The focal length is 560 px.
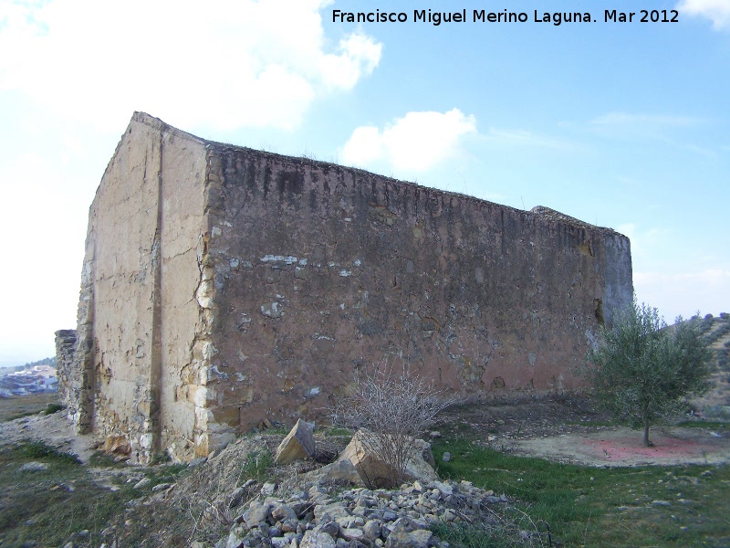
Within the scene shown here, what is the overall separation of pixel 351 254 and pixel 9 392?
77.4ft

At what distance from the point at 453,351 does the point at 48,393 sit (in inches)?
816

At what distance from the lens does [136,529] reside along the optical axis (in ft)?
18.3

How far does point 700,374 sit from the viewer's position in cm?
873

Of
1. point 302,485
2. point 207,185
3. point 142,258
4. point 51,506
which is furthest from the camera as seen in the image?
point 142,258

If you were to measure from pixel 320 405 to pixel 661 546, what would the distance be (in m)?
4.95

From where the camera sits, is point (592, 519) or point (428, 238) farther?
point (428, 238)

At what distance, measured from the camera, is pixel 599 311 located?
13.7 m

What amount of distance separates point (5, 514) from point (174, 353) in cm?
272

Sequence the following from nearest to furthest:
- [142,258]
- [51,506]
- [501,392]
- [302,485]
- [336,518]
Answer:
[336,518] → [302,485] → [51,506] → [142,258] → [501,392]

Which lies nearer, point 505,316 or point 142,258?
point 142,258

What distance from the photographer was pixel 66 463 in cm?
865

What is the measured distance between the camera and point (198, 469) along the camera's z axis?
6.40 metres

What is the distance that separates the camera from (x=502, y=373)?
11078mm

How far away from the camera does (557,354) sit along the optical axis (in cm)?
1242

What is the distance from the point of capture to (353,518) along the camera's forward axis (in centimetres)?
417

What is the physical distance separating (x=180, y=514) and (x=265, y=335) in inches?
109

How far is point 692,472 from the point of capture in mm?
6293

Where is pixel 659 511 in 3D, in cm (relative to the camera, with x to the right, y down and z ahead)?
(261, 210, 492)

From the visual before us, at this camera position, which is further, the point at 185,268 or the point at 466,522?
the point at 185,268

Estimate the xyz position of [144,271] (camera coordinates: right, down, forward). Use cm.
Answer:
(-358, -4, 902)

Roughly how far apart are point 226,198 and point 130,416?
409cm

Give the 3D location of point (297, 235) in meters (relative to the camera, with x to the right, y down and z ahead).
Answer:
(-1.00, -0.58, 8.32)
